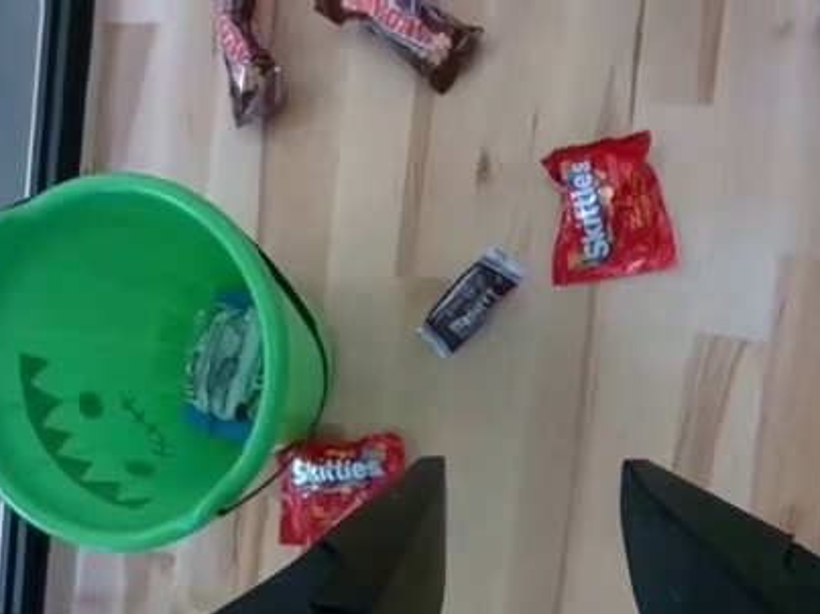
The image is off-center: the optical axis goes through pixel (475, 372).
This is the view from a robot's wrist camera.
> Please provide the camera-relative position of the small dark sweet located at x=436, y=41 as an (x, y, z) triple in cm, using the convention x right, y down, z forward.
(-2.3, -19.0, 37.7)
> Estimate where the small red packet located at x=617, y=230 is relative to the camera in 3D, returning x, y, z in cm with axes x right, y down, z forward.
(7.9, -7.9, 36.9)
